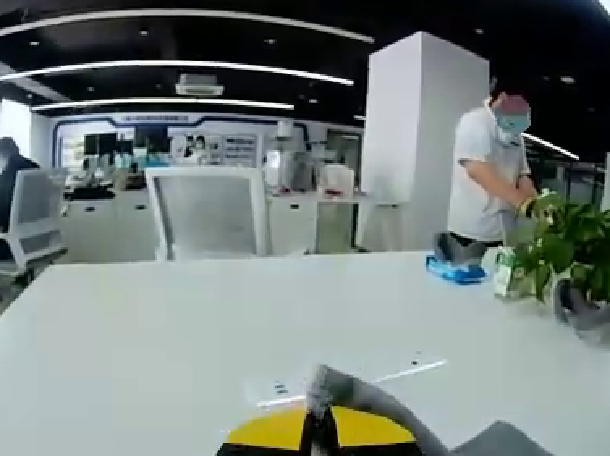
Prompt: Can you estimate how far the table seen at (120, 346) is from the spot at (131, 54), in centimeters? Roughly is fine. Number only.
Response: 529

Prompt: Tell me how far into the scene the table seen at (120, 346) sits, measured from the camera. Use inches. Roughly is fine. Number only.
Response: 17

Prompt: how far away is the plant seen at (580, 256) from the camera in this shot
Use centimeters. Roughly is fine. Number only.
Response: 58

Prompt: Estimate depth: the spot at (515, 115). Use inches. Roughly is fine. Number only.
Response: 55

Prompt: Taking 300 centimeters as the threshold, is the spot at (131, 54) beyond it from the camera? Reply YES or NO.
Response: YES

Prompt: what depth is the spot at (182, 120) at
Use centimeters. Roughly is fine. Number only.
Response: 592

